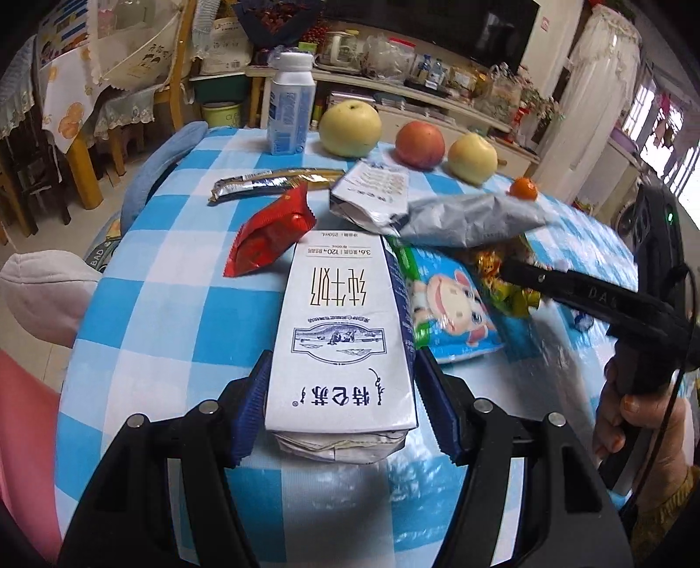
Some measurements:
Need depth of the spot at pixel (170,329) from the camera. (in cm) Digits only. 14.3
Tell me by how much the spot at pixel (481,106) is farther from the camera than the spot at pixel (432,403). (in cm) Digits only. 103.5
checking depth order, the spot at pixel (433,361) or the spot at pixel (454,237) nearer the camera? spot at pixel (433,361)
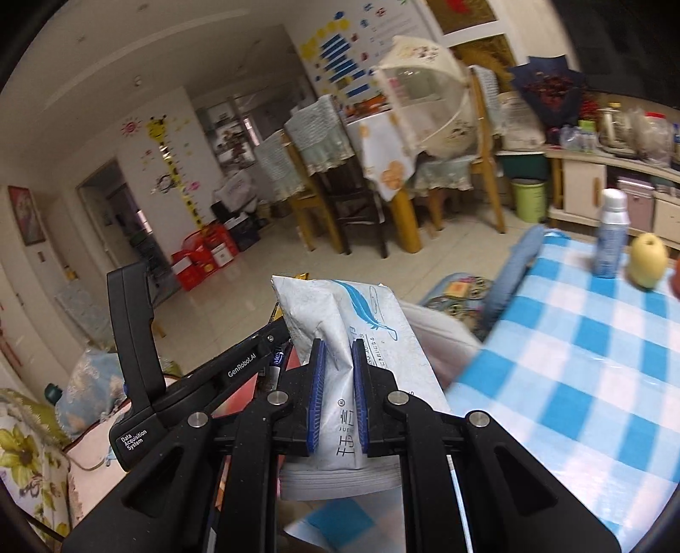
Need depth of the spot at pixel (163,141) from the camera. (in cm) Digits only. 225.5
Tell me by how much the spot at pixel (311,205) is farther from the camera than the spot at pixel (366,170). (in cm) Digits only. 62.2
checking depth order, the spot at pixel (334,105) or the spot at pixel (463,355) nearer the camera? spot at pixel (463,355)
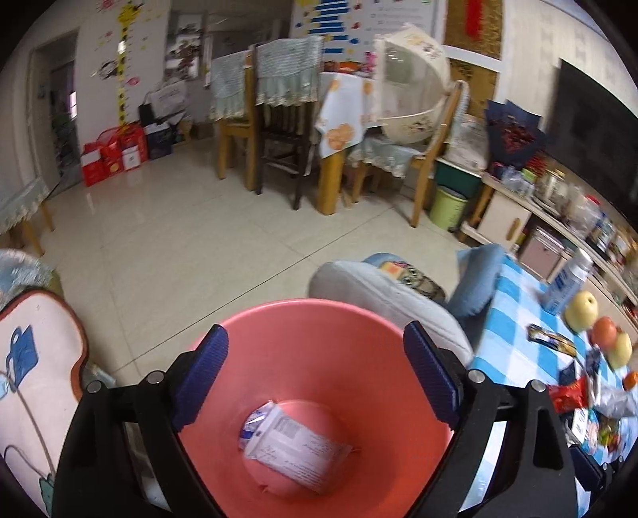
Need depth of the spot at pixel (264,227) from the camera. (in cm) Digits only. 121.4
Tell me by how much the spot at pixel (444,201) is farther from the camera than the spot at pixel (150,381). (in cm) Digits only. 127.1
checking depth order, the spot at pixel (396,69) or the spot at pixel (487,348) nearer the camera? spot at pixel (487,348)
